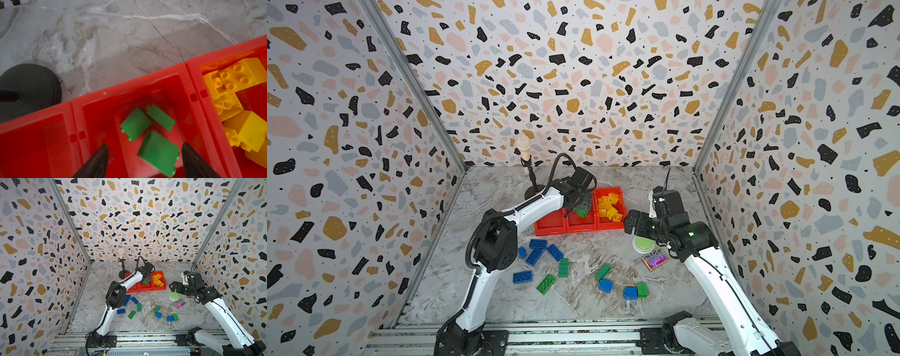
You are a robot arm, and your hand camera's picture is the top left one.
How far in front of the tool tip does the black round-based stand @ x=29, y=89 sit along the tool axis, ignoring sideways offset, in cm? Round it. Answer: 9
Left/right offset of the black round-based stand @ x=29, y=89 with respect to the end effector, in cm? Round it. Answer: 19 to the left
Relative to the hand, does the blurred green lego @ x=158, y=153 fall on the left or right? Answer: right
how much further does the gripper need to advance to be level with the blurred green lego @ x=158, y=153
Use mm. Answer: 17
